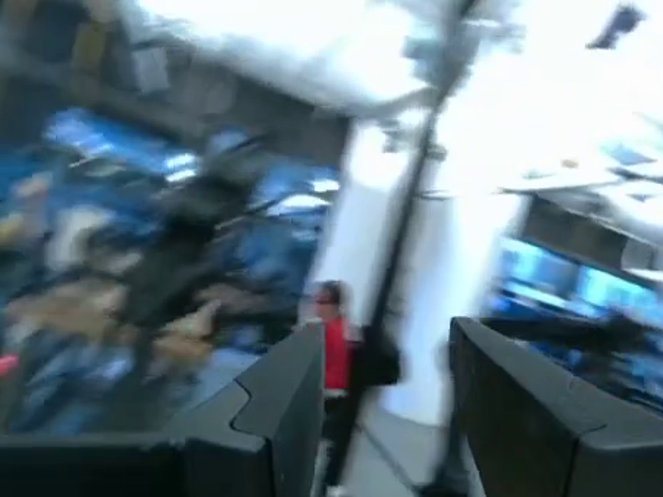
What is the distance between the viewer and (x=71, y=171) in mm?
4018

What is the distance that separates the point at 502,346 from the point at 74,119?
465.6cm

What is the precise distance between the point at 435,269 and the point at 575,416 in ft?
15.07

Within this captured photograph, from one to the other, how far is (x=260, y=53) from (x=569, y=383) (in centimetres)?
455.8

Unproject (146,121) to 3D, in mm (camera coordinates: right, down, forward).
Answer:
(-1650, -1132, 4289)

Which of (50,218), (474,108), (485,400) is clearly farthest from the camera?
(50,218)

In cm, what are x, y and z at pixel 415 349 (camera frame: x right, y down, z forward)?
(79.4, 95.5, 447.7)

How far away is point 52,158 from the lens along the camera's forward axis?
3970 millimetres

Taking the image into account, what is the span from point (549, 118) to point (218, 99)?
9.489 ft

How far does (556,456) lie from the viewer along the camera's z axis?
61 millimetres

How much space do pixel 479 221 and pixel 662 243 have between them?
184.8 centimetres

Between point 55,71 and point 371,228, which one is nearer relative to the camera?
point 55,71

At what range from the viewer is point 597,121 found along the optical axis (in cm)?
323.3

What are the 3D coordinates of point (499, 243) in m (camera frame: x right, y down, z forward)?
(1.611, -0.048, 4.538)

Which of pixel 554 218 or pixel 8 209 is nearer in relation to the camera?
pixel 8 209

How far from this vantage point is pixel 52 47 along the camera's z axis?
3.96 m

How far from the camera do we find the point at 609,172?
11.288ft

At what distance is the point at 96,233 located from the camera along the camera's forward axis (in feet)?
6.83

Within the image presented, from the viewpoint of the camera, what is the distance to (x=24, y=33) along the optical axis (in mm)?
3868

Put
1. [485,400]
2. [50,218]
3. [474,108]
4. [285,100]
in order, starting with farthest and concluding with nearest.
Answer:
[285,100] → [50,218] → [474,108] → [485,400]

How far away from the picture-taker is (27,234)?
3.77 metres

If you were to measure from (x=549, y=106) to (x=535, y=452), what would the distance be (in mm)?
3714

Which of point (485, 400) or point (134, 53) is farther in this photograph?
point (134, 53)
